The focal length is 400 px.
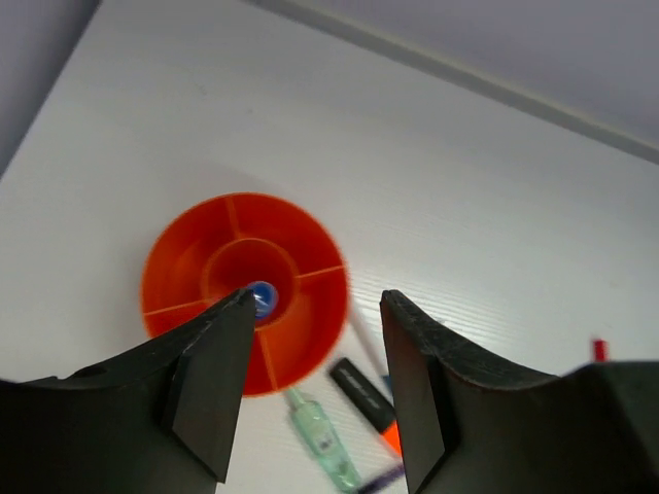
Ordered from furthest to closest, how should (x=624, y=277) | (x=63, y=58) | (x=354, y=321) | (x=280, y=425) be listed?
(x=624, y=277) → (x=63, y=58) → (x=354, y=321) → (x=280, y=425)

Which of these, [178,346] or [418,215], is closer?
[178,346]

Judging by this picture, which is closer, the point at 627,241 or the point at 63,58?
the point at 63,58

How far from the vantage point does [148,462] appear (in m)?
0.07

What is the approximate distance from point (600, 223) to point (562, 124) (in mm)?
141

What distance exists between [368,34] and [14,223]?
43.8 centimetres

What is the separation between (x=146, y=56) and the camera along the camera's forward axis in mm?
416

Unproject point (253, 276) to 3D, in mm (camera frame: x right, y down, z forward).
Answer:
(-57, 17, 293)

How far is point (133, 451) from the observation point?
6.3 cm

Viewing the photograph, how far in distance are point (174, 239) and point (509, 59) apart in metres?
0.46

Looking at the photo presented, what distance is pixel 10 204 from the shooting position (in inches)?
13.83

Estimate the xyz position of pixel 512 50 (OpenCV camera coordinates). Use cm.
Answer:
(21.9, -24.7, 48.7)

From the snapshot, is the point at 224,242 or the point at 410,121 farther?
the point at 410,121

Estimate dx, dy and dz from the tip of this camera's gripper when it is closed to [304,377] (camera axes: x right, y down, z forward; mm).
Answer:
(-14, 70, 130)

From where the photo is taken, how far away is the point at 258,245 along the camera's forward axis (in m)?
0.28

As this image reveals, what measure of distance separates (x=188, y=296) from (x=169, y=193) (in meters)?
0.11

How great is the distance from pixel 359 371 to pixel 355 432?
0.181 feet

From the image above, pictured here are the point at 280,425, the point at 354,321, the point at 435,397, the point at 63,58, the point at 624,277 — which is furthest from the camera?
the point at 624,277

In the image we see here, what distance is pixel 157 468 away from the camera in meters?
0.07

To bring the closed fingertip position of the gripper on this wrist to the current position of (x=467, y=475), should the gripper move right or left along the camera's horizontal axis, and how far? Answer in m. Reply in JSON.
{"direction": "right", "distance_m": 0.028}

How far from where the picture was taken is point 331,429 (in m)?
0.35

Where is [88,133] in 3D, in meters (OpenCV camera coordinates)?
(-0.234, -0.115, 0.382)

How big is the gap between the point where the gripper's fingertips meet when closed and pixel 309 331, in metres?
0.21

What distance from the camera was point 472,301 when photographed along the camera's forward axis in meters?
0.42

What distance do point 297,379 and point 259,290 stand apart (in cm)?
7.7

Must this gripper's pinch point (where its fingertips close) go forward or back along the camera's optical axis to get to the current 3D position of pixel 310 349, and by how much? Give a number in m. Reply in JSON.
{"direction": "forward", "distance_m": 0.173}

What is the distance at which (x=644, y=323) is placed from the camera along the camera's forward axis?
46.6 cm
